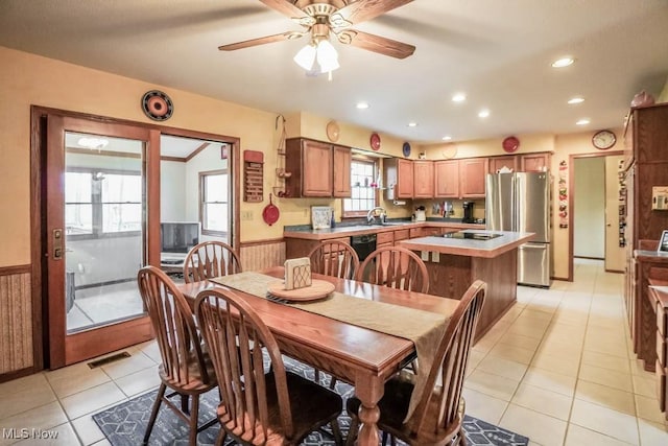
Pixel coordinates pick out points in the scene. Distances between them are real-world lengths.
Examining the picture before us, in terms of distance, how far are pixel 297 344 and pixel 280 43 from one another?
6.60ft

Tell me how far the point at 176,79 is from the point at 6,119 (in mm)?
1233

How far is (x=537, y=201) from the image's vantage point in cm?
519

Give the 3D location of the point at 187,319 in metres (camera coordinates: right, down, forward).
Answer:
(-0.66, 0.43, 1.58)

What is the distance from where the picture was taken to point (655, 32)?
7.34ft

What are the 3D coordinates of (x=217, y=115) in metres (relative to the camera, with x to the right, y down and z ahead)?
(-1.23, -1.13, 3.73)

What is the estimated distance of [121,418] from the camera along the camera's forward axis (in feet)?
6.84

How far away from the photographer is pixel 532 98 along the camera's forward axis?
3.68 metres

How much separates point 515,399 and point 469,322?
4.77ft

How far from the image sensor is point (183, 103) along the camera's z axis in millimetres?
3447

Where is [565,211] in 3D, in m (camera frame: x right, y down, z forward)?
(3.64, -0.18, 5.55)

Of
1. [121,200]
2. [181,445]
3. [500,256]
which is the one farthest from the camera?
[500,256]

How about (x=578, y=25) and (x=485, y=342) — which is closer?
(x=578, y=25)

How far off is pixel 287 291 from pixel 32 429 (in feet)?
5.38

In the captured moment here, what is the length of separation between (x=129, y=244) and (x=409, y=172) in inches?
184

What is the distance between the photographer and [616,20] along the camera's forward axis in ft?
6.87

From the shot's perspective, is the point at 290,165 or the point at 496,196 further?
the point at 496,196

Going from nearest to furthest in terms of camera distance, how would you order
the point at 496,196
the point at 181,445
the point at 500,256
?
the point at 181,445
the point at 500,256
the point at 496,196

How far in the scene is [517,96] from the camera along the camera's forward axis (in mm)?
3598

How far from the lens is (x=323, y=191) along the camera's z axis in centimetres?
452

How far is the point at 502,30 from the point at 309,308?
206 centimetres

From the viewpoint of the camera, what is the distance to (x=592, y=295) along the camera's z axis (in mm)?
4789

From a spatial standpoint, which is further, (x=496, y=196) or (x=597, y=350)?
(x=496, y=196)
